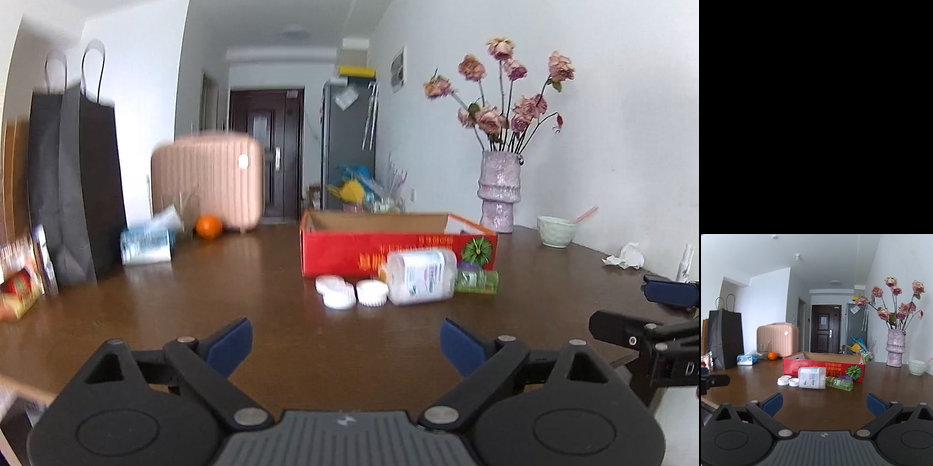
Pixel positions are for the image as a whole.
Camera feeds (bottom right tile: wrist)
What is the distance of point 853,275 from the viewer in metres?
3.143

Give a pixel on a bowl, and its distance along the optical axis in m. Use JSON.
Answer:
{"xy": [917, 367], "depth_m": 0.519}

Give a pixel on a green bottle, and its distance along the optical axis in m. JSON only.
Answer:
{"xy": [840, 383], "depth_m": 0.386}

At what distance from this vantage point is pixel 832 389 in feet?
1.279

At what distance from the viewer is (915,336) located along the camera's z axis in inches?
30.60

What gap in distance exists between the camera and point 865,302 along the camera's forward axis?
0.688 metres

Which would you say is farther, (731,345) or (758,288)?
(758,288)

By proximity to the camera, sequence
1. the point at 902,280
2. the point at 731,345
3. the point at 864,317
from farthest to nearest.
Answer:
the point at 864,317, the point at 902,280, the point at 731,345

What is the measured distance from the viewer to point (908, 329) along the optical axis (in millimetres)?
890

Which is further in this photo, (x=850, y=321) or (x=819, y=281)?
(x=819, y=281)

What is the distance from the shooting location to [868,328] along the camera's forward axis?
10.206ft

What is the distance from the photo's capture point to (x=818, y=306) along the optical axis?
16.660 feet

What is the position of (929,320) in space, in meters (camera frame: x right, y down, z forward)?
(0.671, -0.204, 0.572)

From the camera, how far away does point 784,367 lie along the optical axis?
52.4cm

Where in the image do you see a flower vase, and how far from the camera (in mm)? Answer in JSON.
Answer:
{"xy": [895, 348], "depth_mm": 711}

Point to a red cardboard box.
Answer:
[824,365]

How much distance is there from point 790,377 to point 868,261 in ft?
9.450

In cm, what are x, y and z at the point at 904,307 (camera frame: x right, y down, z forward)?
(47.3, -25.1, 59.3)

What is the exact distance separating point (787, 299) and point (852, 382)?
311.1 cm

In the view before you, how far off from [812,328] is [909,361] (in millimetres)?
4774

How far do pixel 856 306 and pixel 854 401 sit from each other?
10.567ft
